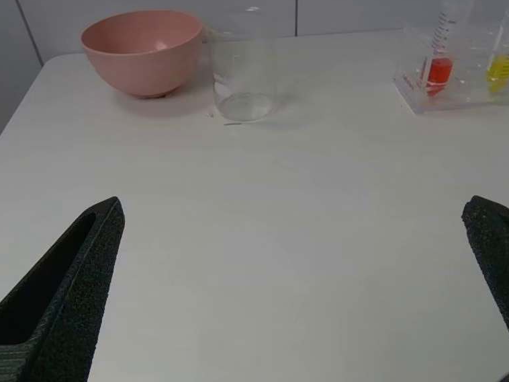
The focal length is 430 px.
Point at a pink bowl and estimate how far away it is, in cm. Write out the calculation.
Location: (151, 64)
Opposite edges: (86, 54), (199, 54)
Span in the image = 199 - 86 = 113 px
Real span ≈ 12.9 cm
Depth = focal length × real span / span in the image = 430 × 12.9 / 113 = 49.1 cm
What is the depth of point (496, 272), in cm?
10.6
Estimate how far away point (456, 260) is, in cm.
34.9
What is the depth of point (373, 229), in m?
0.377
